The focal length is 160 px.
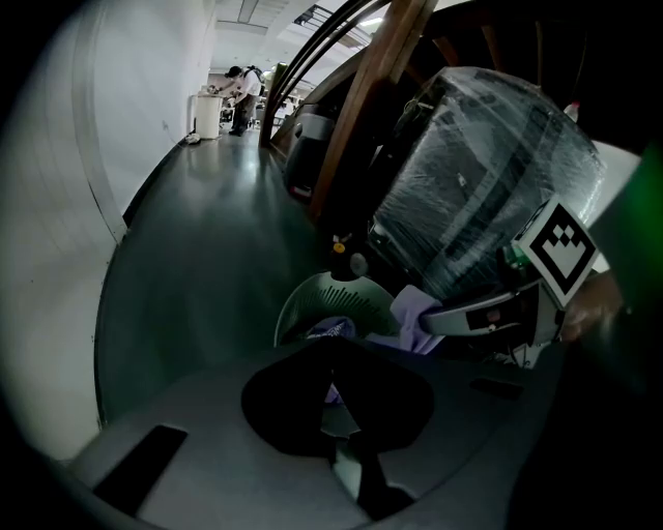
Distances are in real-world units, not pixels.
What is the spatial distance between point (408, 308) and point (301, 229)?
83.8 centimetres

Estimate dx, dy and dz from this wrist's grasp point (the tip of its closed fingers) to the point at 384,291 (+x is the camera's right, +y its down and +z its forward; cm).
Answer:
(14.4, 2.3, 29.2)

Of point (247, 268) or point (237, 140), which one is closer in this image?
point (247, 268)

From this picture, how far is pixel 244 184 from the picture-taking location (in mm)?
1098

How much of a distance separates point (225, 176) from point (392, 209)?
136.0cm

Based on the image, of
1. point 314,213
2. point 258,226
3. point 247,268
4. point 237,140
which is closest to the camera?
point 247,268

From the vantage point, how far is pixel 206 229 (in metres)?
0.69

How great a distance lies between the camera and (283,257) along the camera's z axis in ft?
2.45

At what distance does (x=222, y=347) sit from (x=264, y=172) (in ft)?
5.02

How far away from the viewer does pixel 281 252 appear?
2.503 ft

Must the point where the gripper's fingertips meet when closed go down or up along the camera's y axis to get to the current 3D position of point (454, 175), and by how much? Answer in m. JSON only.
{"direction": "up", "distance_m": 0.320}

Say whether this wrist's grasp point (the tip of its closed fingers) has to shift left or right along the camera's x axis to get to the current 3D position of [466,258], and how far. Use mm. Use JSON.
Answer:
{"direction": "right", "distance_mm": 422}

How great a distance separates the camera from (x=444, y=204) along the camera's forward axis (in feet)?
1.34

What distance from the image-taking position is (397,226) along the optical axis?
22.14 inches

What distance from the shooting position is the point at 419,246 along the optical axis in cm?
51.0

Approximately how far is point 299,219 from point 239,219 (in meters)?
0.37

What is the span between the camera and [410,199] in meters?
0.49

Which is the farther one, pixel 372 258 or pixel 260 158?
pixel 260 158

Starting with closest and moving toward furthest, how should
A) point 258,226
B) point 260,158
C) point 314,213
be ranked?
1. point 258,226
2. point 314,213
3. point 260,158

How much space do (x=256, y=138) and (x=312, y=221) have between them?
110.68 inches

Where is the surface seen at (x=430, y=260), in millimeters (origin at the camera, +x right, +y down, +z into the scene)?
(353, -9, 485)

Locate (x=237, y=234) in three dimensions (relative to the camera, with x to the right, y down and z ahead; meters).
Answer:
(-0.471, -0.149, 0.745)

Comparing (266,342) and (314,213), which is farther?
(314,213)

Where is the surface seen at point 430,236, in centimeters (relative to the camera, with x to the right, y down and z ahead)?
(34.4, -8.9, 46.9)

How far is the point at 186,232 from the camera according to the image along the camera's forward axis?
2.086 ft

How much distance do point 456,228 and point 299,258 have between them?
0.66 metres

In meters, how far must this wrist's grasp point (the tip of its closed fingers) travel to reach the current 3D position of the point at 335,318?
0.41
